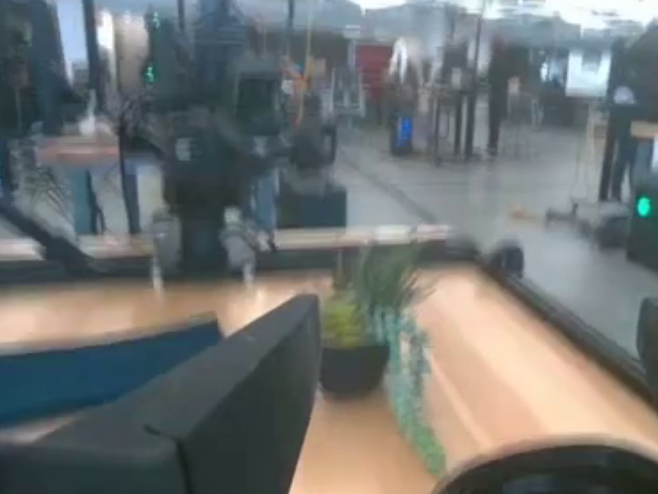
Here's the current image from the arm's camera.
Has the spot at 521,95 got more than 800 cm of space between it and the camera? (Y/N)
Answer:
N
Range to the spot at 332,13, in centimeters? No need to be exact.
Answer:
400 cm
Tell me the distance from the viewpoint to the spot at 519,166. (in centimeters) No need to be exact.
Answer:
415 cm
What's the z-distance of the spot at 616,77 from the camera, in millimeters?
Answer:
3375 mm
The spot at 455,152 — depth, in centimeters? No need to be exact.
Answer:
419 cm
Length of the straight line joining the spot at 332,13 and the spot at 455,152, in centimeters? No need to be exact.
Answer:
129 cm
